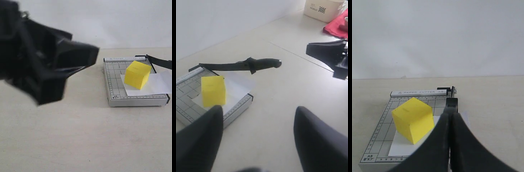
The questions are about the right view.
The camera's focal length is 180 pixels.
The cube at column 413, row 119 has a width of 4 inches.
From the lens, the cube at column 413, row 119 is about 14 inches away.
